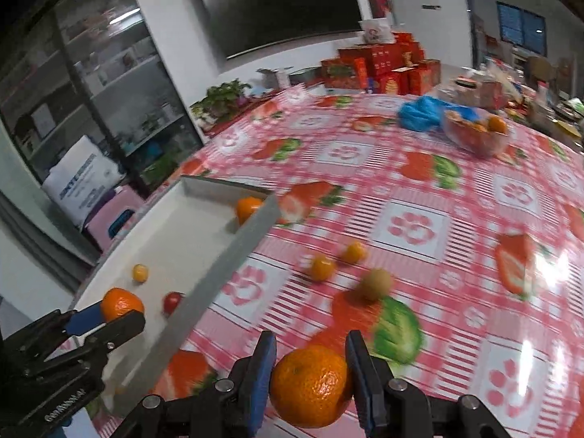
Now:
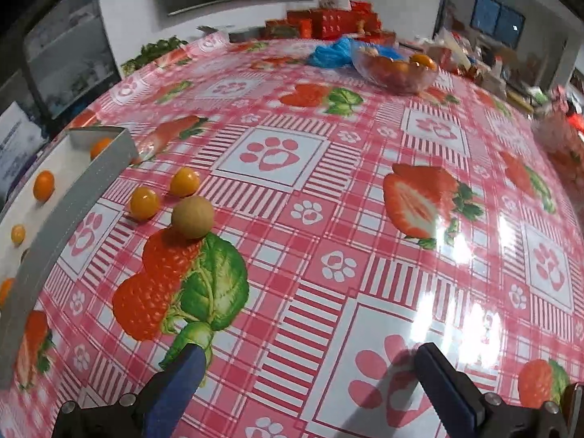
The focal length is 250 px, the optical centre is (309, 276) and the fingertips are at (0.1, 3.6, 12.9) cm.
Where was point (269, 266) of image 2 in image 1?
[432, 319]
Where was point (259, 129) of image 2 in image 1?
[393, 203]
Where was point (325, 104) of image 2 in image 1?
[435, 177]
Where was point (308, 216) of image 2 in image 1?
[451, 282]
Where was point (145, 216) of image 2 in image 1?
[321, 278]
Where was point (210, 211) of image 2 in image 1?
[389, 280]
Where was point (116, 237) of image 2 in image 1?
[292, 293]
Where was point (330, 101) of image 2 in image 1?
[438, 173]
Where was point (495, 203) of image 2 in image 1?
[562, 256]
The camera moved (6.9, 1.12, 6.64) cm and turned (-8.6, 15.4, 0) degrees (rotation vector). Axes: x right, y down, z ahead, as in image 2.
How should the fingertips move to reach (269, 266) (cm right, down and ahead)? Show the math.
Match in image 1: (432, 319)
Lens distortion: too large to triangulate
Depth ≈ 13.4 cm
Right of the camera = (x - centre x) · depth / focal length = (269 - 309) · 13.4 / 250 = -2.1 cm
Down from the camera = (y - centre y) · depth / focal length = (266 - 276) · 13.4 / 250 = -0.5 cm
From the fingertips = (right, down, depth) - fingertips = (-2.1, -0.5, 13.4) - (0.1, 3.6, 12.9) = (-2.2, -4.1, 0.5) cm
Between the fingers? no
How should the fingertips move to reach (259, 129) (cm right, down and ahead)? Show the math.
Match in image 1: (393, 203)
Lens distortion: too large to triangulate
Depth ≈ 19.3 cm
Right of the camera ≈ -4.5 cm
Down from the camera ≈ -13.2 cm
From the fingertips = (right, down, depth) - fingertips = (-4.5, -13.2, 19.3) - (0.1, 3.6, 12.9) = (-4.6, -16.8, 6.4) cm
Between the fingers? no
